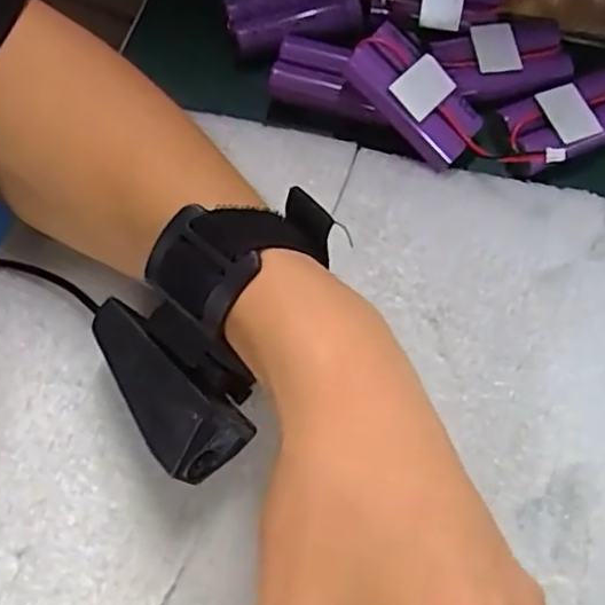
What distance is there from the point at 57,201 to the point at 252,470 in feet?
0.40

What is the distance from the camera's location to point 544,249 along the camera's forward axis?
289mm

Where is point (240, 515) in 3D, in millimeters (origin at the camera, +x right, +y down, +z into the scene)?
(-22, 77, 256)

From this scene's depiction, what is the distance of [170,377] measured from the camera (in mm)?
235

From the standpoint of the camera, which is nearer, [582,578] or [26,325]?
[582,578]

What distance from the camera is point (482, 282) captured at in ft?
0.93

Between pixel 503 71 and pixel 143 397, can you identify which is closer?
pixel 143 397

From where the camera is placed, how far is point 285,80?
0.33 m

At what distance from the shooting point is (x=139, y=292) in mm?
275

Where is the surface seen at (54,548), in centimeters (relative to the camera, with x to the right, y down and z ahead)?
(-8.6, 8.5, 24.9)

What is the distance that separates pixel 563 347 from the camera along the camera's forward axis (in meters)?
0.27

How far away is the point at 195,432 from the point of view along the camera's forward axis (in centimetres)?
22.6

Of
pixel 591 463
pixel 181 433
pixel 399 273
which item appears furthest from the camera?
pixel 399 273

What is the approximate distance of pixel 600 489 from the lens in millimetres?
253

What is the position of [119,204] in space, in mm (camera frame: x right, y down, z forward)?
(-63, -34, 239)

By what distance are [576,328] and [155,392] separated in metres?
0.17

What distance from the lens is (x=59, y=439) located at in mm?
267

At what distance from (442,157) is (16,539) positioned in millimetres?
228

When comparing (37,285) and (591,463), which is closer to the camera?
(591,463)

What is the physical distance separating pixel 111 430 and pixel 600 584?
187 mm

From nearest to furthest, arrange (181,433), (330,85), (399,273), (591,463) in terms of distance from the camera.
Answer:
1. (181,433)
2. (591,463)
3. (399,273)
4. (330,85)

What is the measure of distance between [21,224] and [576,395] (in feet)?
0.78
